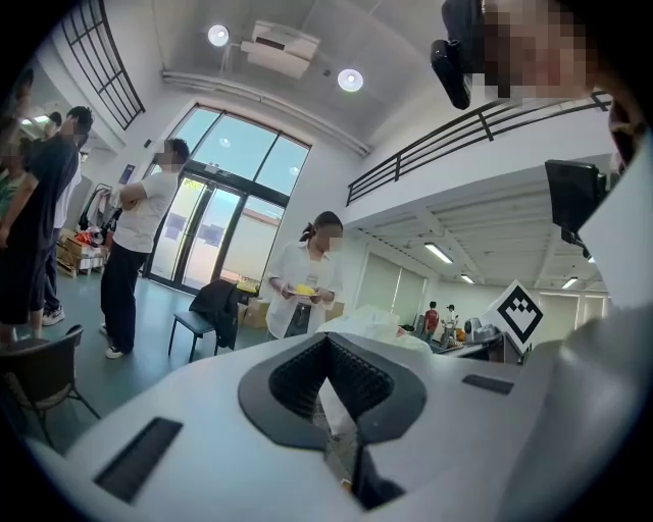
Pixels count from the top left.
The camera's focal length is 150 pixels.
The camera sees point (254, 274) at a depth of 308 centimeters.
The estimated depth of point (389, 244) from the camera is 421 centimeters.
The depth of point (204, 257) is 271 centimeters.
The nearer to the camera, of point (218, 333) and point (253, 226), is point (218, 333).
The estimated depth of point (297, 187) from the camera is 334 centimeters.
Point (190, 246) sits 258 centimeters from the camera.
